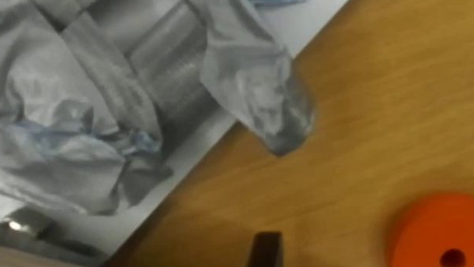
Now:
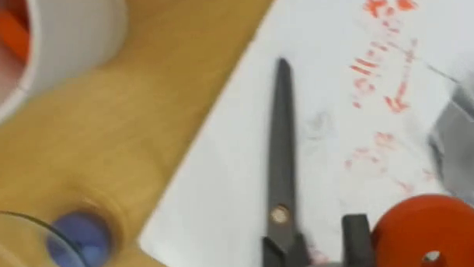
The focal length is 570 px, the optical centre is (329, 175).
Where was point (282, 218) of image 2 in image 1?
out of view
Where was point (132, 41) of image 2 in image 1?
out of view
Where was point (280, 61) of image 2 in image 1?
out of view
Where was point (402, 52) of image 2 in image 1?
out of view
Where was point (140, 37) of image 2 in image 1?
out of view
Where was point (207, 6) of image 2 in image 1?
out of view
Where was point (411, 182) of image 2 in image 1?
out of view
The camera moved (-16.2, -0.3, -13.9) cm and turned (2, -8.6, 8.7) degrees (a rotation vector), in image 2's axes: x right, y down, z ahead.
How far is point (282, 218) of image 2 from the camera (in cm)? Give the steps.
Same point in image 1: out of view, so can't triangulate
Estimated depth ~ 31.6 cm
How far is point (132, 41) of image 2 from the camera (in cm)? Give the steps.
Same point in image 1: out of view, so can't triangulate
Estimated depth ~ 30.4 cm
